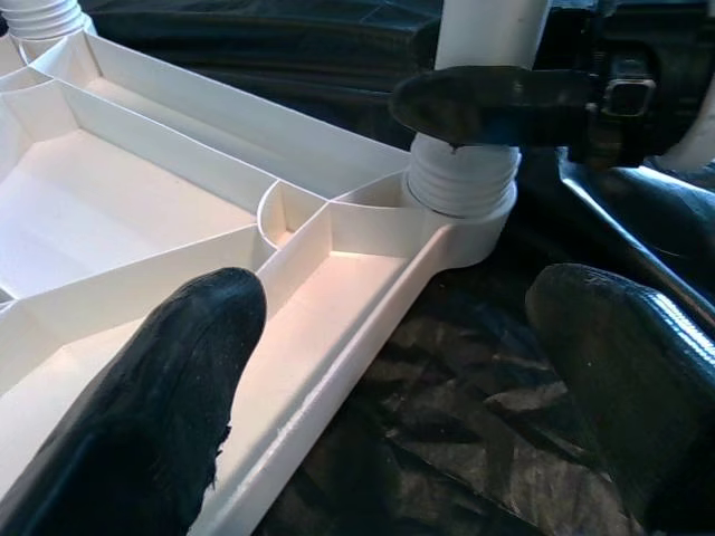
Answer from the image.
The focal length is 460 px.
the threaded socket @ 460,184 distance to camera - 15.2 cm
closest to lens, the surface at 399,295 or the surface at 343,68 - the surface at 399,295
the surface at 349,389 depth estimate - 14.4 cm
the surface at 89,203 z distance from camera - 21.3 cm
